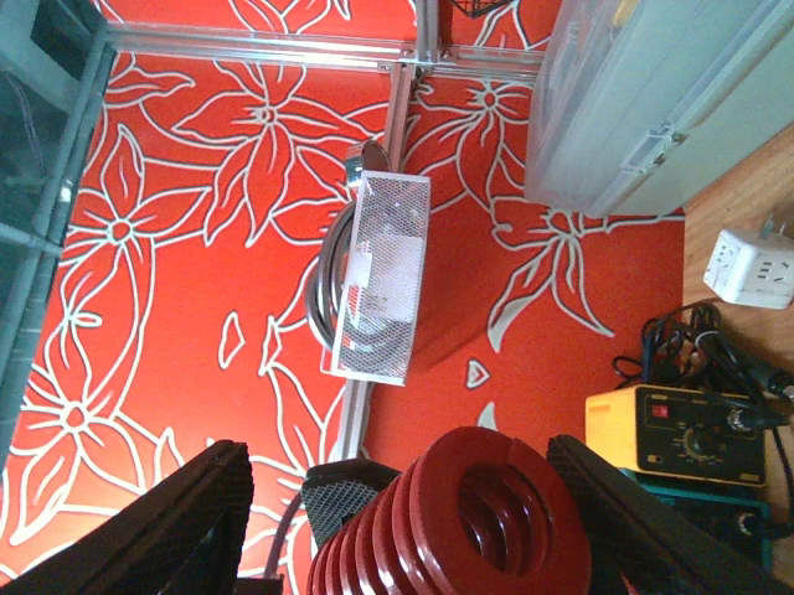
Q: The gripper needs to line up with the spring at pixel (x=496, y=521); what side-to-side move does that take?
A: 1.6 centimeters right
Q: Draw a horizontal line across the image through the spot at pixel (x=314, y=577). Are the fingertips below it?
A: no
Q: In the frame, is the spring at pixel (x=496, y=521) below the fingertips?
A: yes
